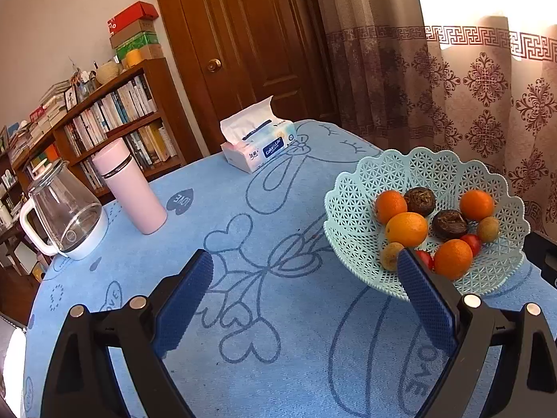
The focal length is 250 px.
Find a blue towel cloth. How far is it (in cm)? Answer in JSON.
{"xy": [288, 345], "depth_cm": 18.4}
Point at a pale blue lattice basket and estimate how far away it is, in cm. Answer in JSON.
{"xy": [354, 235], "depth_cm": 24.9}
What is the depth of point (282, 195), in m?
0.359
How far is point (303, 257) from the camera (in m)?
0.264
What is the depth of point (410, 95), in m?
0.825
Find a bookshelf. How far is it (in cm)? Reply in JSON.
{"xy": [154, 70], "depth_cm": 92.5}
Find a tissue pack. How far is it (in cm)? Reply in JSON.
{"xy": [254, 133], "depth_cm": 44.9}
